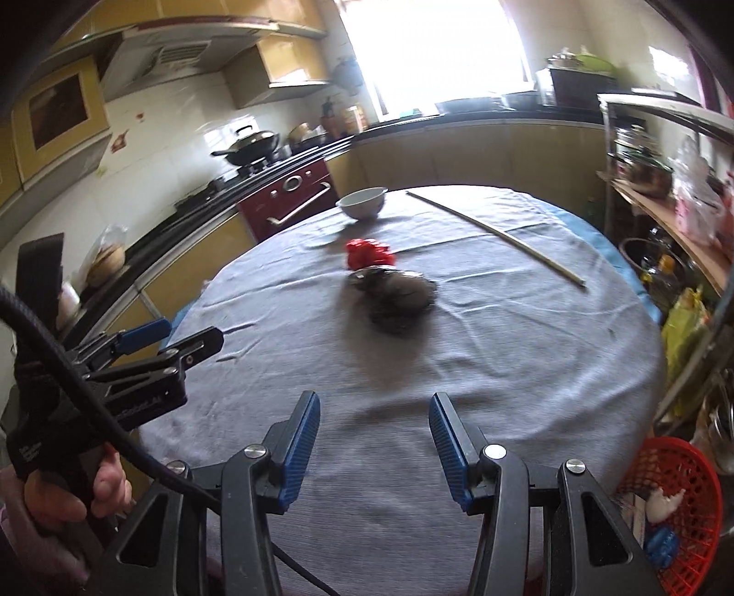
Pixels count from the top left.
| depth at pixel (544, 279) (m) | 0.31 |
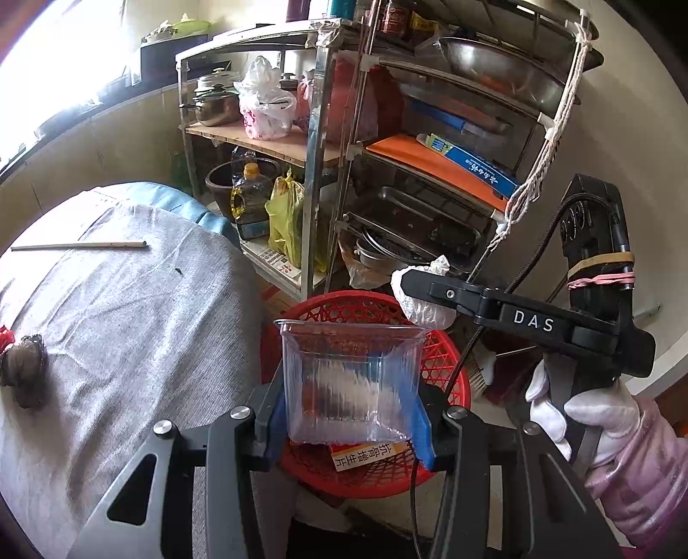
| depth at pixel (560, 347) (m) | 0.09 |
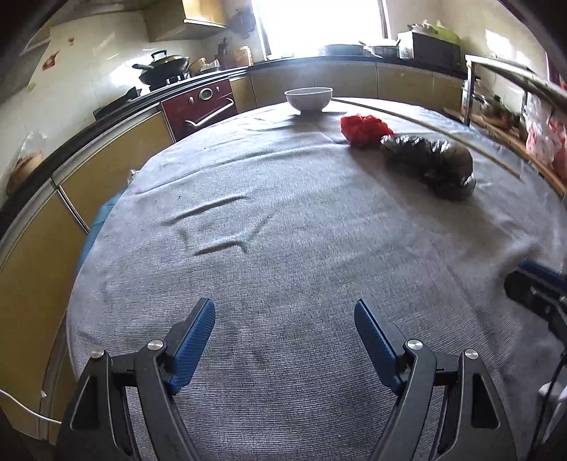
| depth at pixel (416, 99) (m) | 1.02 |
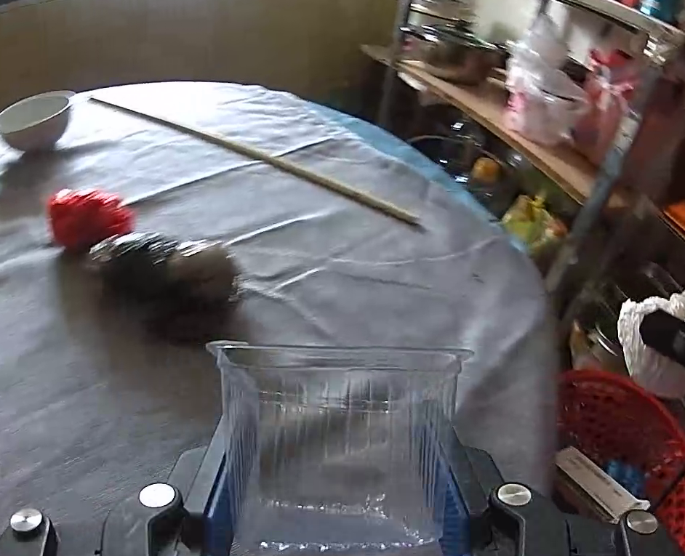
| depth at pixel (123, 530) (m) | 0.06 |
